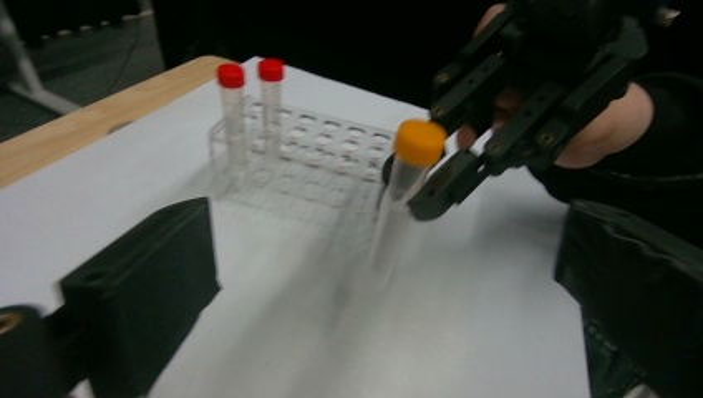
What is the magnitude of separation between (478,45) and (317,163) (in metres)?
0.150

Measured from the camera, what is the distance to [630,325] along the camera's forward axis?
6.9cm

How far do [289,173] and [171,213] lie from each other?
0.756ft

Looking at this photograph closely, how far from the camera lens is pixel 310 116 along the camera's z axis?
34.7 cm

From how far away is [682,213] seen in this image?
27.9 centimetres

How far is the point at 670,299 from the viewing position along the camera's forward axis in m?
0.061

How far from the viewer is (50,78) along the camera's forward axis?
62.99 inches

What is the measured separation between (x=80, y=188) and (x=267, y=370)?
248 millimetres

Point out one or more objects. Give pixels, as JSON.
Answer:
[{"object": "clear rack", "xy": [320, 163]}]

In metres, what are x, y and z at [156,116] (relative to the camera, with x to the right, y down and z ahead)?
(-0.234, -0.100, 0.431)

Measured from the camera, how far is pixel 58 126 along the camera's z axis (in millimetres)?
421

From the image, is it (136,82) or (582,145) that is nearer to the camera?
(582,145)

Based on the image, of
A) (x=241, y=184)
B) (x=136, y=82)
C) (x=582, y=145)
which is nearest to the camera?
(x=582, y=145)

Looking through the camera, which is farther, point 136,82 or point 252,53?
point 136,82

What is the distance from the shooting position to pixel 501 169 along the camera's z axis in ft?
0.570

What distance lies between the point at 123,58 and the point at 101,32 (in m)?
0.389

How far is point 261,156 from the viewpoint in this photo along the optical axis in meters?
0.301

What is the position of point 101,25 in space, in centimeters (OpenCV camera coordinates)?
(-143.8, -100.4, 205.8)
